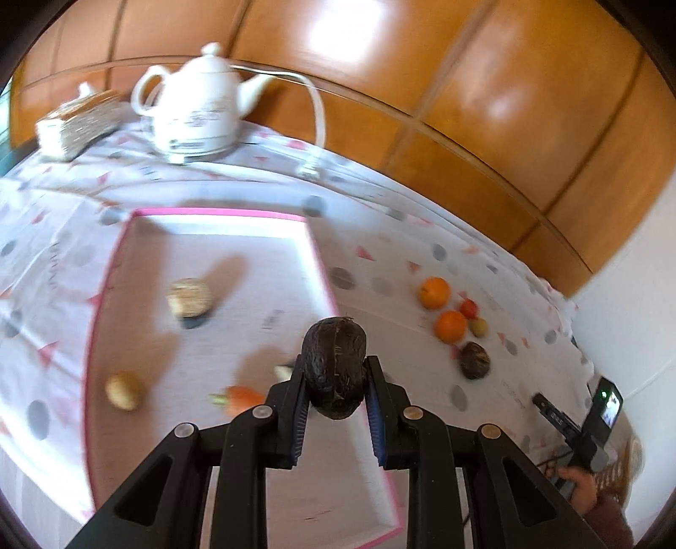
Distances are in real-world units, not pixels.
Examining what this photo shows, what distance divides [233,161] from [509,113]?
1.689ft

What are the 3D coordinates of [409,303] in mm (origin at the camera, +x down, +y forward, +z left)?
(12, 305, -89)

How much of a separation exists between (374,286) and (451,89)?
0.393 m

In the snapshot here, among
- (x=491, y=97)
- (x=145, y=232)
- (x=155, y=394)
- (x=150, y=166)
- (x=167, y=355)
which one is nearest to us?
(x=155, y=394)

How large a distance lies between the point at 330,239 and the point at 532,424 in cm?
39.6

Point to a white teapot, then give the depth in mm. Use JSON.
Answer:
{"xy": [199, 101], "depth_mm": 252}

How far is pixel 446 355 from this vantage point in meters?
0.276

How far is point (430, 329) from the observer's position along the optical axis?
0.292m

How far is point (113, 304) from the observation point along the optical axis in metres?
0.153

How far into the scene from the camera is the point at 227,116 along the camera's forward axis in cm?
29.8

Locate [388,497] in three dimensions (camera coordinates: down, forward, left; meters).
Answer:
(0.134, 0.129, -0.035)

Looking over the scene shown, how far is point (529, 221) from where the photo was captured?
47.8 centimetres

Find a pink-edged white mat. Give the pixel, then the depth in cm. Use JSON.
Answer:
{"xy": [271, 254], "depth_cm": 25.8}

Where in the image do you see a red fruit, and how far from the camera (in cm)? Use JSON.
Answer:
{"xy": [469, 308], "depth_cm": 32.9}

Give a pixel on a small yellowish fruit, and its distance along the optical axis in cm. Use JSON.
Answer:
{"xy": [480, 326], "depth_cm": 31.8}

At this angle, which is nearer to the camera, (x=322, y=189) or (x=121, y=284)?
(x=121, y=284)

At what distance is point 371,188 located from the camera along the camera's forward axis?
442mm

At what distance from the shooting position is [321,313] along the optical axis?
0.741 feet

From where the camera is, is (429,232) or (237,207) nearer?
(237,207)

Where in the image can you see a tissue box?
(76, 123)

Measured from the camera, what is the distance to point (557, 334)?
38.3 cm

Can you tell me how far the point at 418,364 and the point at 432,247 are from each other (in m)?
0.227

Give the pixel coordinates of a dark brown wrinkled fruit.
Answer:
[335,366]
